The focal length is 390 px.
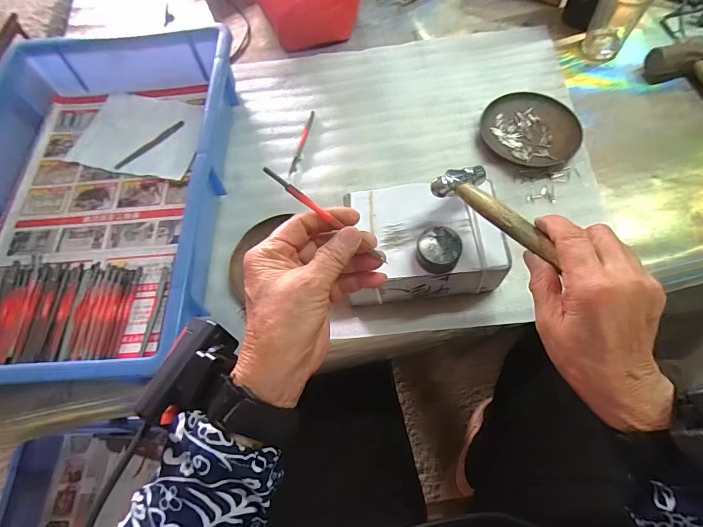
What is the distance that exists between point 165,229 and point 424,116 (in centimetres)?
33.9

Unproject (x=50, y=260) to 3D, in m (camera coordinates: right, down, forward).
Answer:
(-0.313, -0.003, 0.412)

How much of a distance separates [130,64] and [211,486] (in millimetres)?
532

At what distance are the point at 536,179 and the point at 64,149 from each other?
0.593 m

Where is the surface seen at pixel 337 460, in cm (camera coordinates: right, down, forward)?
(-1.4, 19.8, 39.5)

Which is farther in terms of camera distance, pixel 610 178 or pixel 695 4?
pixel 695 4

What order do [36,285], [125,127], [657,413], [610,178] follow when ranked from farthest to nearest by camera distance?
1. [125,127]
2. [610,178]
3. [36,285]
4. [657,413]

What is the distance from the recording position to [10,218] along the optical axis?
466 mm

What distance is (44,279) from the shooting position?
401 millimetres

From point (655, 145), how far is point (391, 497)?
1.640ft

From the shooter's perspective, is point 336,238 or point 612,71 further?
point 612,71

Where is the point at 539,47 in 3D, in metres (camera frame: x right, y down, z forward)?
(0.264, -0.304, 0.550)

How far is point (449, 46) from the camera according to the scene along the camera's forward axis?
0.556 metres

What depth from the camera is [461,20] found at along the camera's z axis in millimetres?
591

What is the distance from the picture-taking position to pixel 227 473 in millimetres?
218

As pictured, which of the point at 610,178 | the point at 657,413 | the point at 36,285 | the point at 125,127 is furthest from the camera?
the point at 125,127

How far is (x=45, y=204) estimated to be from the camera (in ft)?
1.562

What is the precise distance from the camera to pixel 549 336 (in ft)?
0.867

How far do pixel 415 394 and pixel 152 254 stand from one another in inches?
24.82

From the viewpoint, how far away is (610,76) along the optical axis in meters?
0.520

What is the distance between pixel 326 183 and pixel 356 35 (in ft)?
0.917

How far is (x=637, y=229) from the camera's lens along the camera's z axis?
1.371 feet
